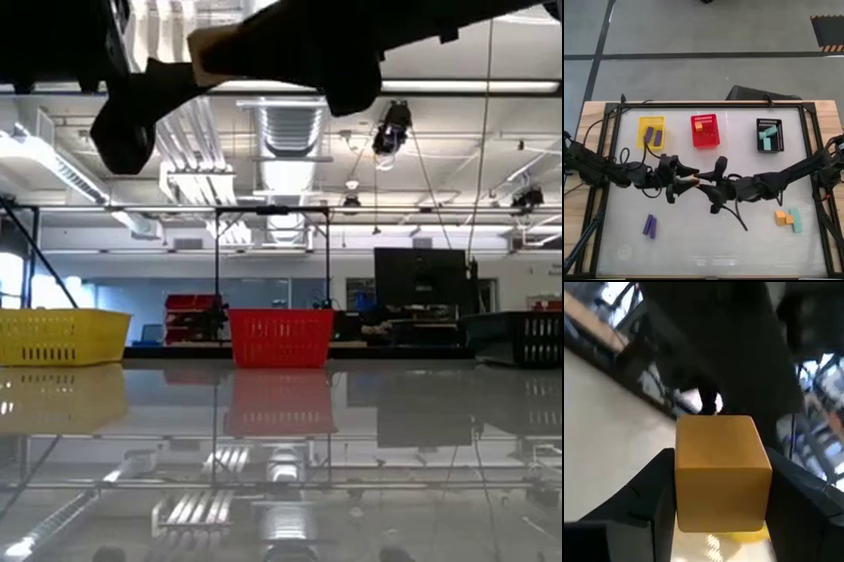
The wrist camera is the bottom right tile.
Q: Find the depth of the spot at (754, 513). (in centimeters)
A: The depth is 9.1 cm.
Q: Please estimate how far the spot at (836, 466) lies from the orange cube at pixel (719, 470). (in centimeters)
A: It comes to 393.5 cm.
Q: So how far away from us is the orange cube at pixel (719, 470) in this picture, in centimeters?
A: About 8.1 cm.
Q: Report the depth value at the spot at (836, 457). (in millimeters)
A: About 3673 mm.
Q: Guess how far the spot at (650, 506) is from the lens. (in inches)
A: The depth is 2.5 in.
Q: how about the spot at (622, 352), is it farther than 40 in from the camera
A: no
